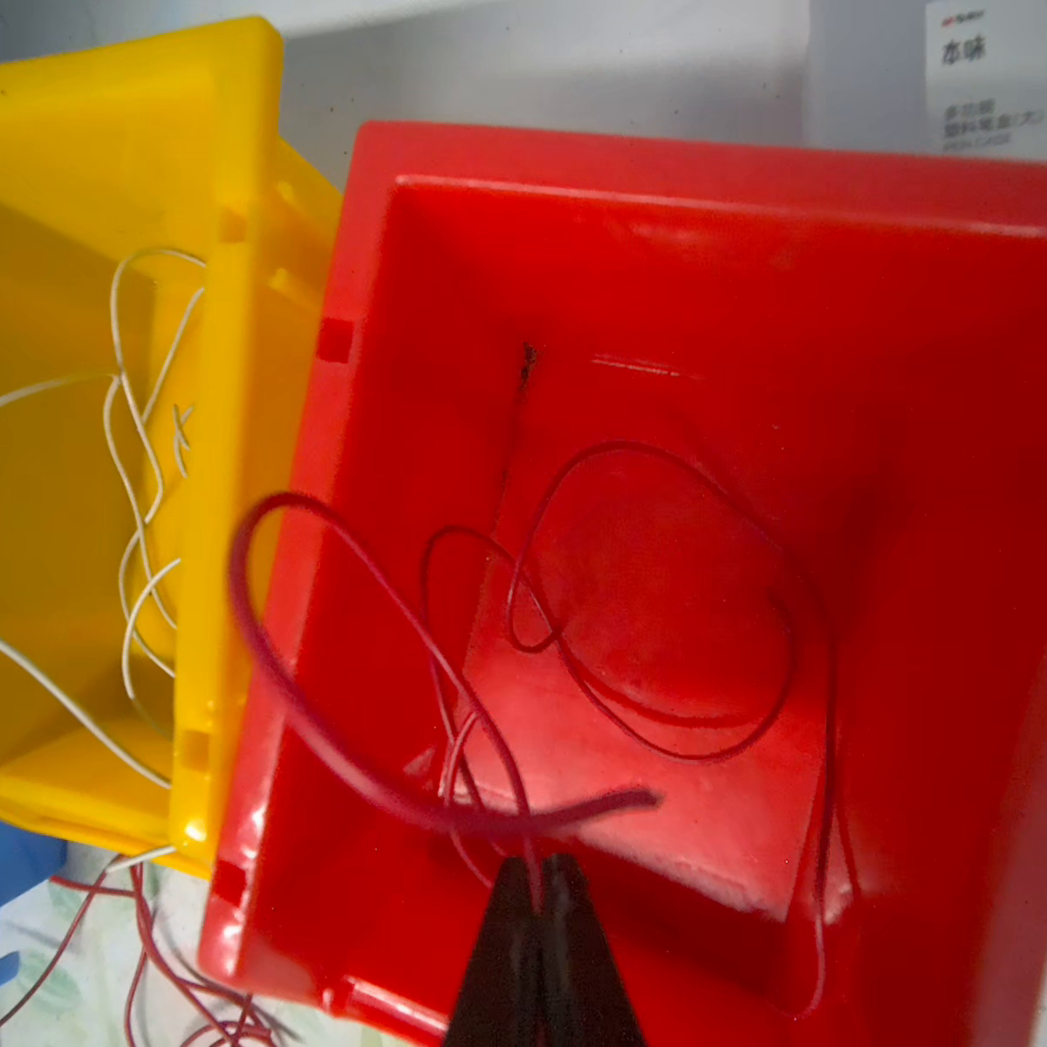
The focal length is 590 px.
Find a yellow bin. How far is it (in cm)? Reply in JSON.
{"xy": [6, 176], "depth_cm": 14.4}
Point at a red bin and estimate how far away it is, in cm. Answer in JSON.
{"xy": [879, 281], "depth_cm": 9.2}
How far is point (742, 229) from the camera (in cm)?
8.8
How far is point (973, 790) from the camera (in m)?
0.084
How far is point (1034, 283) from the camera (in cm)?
8.3
